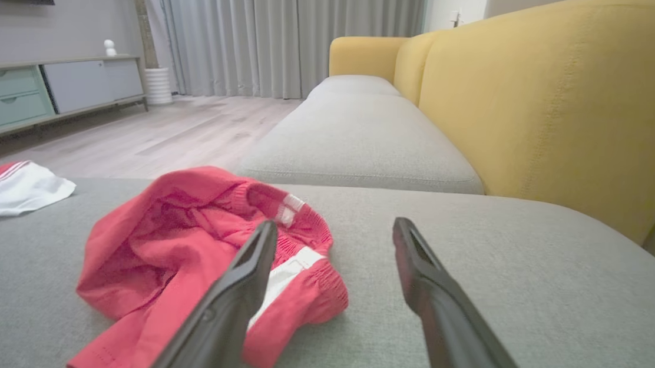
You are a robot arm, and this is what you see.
Q1. Measured from the camera, is the low cabinet seen at x=12, y=93 farther than the yellow backrest seen at x=543, y=88?
A1. Yes

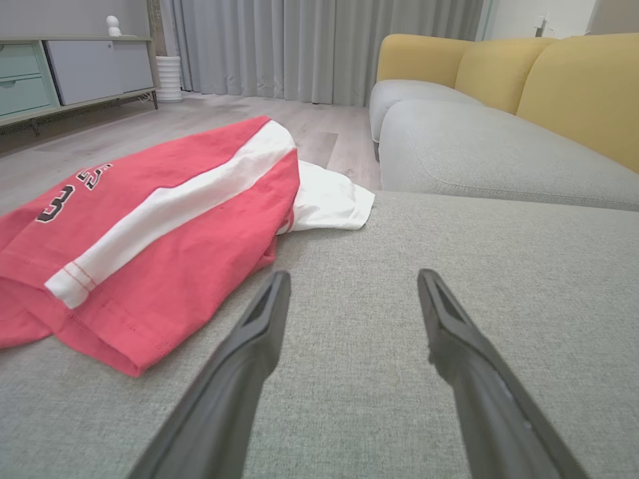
Q2. Measured from the camera, is the low cabinet seen at x=26, y=73 farther than the surface at x=427, y=38?
A2. No

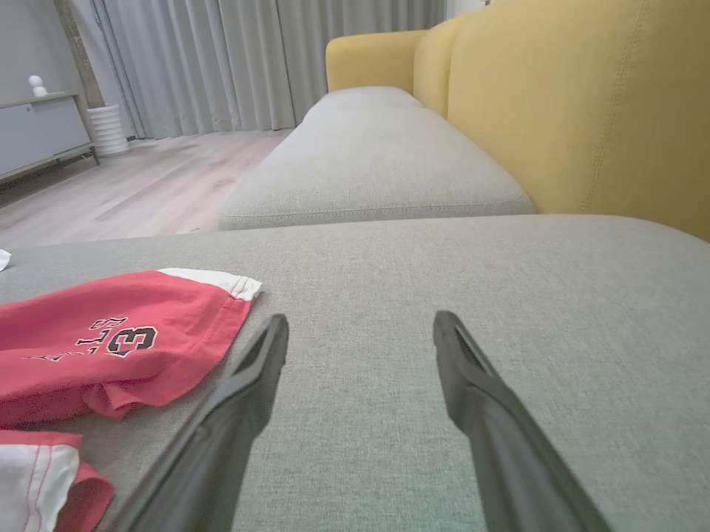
Q3. Measured from the camera, is the yellow backrest seen at x=620, y=110 farther than the garment seen at x=30, y=355?
A3. Yes

